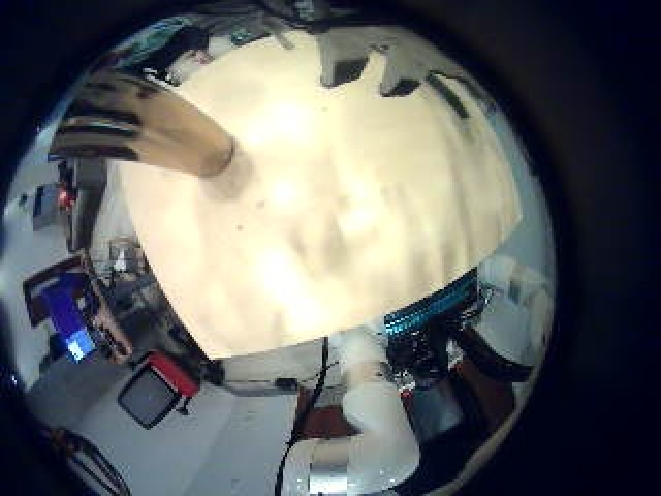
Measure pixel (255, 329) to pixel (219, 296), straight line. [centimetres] 11 cm.
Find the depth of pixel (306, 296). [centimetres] 29 cm.
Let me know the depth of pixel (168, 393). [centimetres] 103 cm.
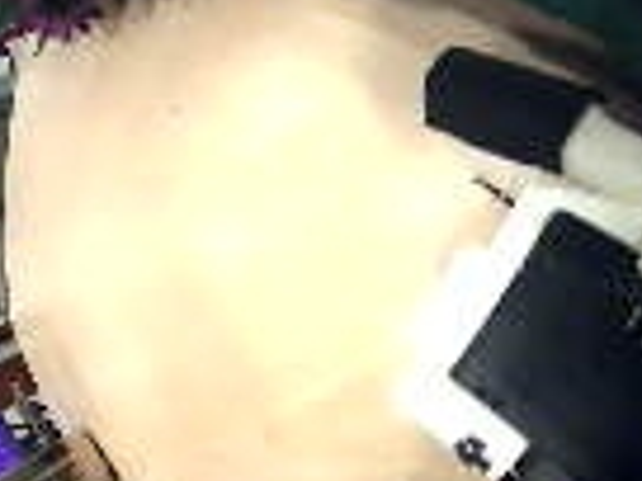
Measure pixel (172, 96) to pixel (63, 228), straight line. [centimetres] 17 cm.
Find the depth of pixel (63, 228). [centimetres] 23 cm.
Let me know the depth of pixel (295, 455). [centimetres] 12 cm.
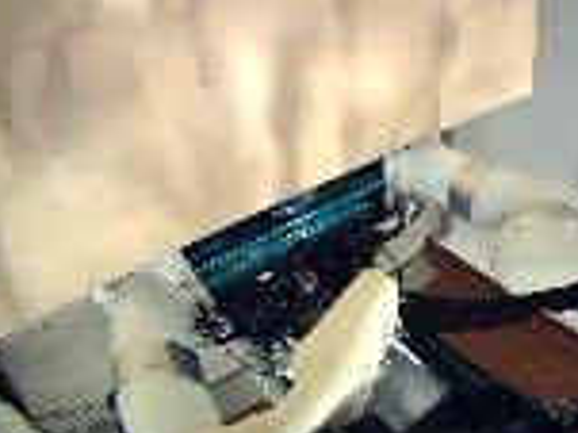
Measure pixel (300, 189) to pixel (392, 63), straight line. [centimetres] 20 cm.
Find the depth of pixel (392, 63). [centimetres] 32 cm.
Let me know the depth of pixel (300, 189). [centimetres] 36 cm.
